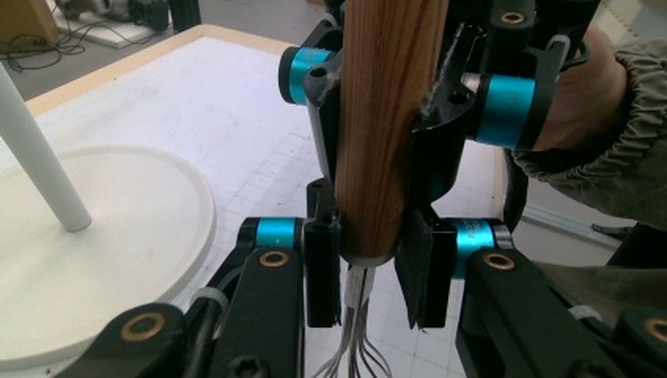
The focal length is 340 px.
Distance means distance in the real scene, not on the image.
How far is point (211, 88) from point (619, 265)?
55.2 cm

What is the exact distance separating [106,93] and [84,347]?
13.22 inches

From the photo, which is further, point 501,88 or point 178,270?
point 178,270

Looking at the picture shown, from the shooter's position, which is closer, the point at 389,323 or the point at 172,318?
the point at 172,318

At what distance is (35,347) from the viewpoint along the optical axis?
7.97 inches

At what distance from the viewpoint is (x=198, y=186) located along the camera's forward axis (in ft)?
1.028

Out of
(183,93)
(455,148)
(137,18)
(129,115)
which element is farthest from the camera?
(137,18)

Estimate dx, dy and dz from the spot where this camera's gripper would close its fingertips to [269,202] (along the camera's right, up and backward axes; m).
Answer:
(-0.070, -0.005, -0.210)

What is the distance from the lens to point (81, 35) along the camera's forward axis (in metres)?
1.926

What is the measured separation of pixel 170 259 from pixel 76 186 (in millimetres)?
124

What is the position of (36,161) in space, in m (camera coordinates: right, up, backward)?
(-0.193, 0.018, -0.220)

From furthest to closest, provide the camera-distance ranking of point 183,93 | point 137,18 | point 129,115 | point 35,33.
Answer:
1. point 137,18
2. point 35,33
3. point 183,93
4. point 129,115

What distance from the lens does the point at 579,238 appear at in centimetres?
114.9

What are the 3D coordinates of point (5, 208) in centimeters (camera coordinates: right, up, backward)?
(-26.4, -1.6, -27.3)

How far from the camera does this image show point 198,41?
574 mm

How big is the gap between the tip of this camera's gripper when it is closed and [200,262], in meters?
0.196

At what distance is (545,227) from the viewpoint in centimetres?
116.9

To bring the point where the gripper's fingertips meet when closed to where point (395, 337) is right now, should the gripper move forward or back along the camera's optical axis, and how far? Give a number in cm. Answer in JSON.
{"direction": "forward", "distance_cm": 12.8}

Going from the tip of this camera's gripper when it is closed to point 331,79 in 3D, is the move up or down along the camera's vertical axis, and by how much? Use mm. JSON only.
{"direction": "up", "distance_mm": 30}

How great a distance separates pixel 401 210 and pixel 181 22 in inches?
59.48

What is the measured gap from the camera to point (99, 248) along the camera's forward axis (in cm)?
25.7

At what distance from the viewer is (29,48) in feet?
5.734

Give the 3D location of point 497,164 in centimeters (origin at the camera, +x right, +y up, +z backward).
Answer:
(19.7, 2.9, -40.9)

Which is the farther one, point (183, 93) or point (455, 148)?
point (183, 93)

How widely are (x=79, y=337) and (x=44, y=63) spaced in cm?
208.3

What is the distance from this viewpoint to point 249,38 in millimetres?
604

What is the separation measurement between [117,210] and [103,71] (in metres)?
0.295
